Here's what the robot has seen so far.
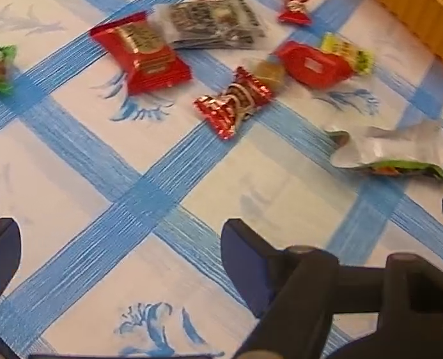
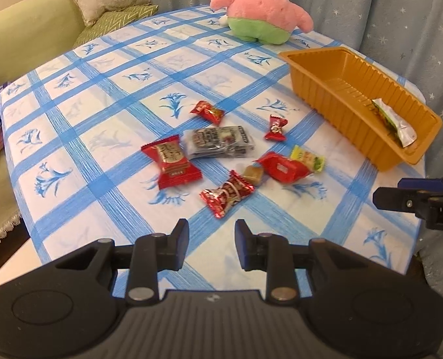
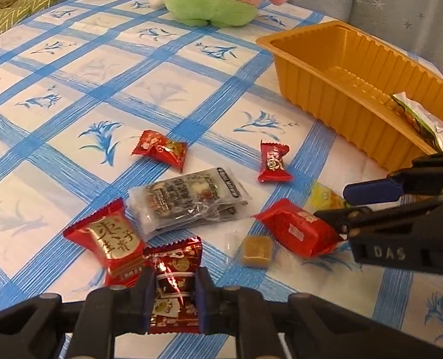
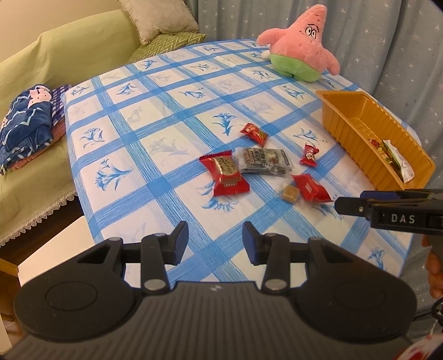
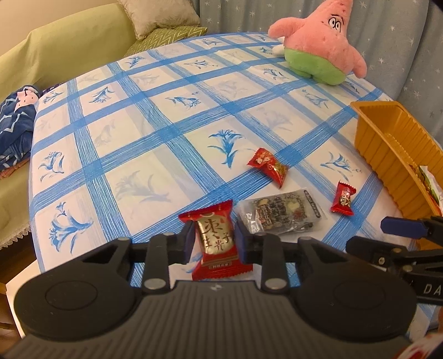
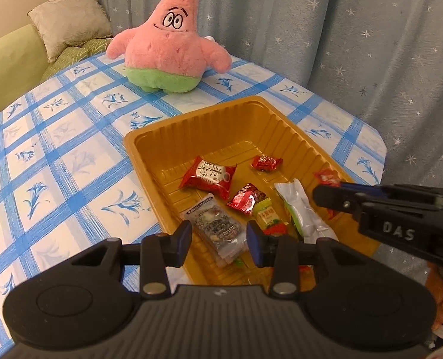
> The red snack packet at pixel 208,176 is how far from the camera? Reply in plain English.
Its depth is about 27 cm.
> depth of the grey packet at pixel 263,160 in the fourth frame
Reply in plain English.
That's 29 cm.
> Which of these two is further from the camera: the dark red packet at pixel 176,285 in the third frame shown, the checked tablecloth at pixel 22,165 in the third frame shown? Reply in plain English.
The checked tablecloth is farther.
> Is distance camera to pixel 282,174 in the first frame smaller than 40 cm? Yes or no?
Yes.
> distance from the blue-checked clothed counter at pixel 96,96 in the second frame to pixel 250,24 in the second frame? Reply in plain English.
I get 37 cm.
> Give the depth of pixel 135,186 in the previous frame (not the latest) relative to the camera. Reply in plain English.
The depth is 22 cm.
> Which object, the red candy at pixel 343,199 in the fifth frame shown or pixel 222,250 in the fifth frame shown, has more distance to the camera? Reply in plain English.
It's the red candy at pixel 343,199 in the fifth frame shown.
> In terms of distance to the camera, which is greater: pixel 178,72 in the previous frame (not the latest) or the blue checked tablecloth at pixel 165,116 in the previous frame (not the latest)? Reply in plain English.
The farther one is pixel 178,72 in the previous frame (not the latest).
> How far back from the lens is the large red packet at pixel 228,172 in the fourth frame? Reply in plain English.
Around 26 cm.
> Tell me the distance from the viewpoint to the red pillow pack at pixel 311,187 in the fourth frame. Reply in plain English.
About 26 cm.
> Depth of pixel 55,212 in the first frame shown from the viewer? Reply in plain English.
Looks like 27 cm.
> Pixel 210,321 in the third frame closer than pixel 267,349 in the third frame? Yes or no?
No.
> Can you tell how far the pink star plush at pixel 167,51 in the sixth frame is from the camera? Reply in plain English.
Estimated at 33 cm.
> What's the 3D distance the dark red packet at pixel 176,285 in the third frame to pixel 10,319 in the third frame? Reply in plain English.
9 cm or so.
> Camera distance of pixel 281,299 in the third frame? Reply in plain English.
Somewhere near 21 cm.
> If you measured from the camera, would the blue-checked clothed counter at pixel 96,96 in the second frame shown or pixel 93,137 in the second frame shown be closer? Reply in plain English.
Should be pixel 93,137 in the second frame shown.
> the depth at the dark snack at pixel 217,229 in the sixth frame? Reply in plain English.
I'd estimate 23 cm.
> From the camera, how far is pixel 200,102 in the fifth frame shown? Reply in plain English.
About 32 cm.
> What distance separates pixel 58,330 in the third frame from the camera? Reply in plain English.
Close to 8 cm.
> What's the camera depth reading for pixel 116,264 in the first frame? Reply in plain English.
Around 27 cm.
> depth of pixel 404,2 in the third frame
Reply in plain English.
Close to 59 cm.
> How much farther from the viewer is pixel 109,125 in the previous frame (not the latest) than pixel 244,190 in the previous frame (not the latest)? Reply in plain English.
Around 5 cm, I think.
